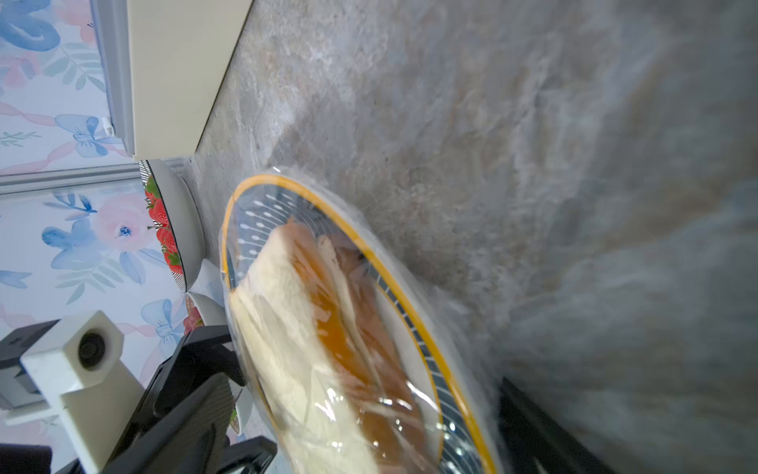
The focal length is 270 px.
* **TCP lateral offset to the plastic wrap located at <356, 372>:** Left: 0.3 cm
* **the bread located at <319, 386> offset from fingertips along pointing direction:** 0.7 cm
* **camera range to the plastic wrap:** 9.9 cm
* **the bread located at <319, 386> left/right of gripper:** Left
